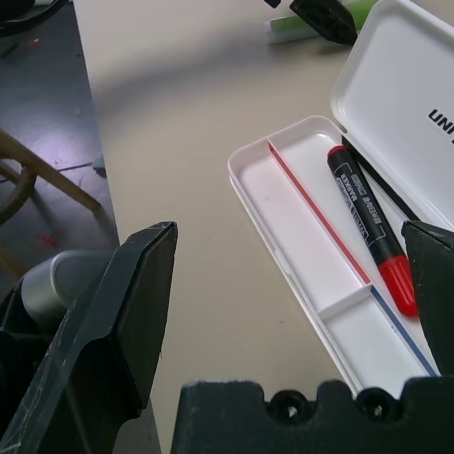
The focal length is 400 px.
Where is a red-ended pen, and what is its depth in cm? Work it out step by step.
Location: (388, 254)
Opposite edges: (364, 237), (388, 225)
Span in pixels = √((388 − 364)² + (237 − 225)²) = 27 px
Physical span ≈ 1.6 cm
Distance from the camera = focal length × physical span / span in pixels = 400 × 1.6 / 27 = 23.7 cm
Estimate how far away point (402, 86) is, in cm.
24.5
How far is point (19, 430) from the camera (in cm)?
6.2
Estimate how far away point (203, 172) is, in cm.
30.0
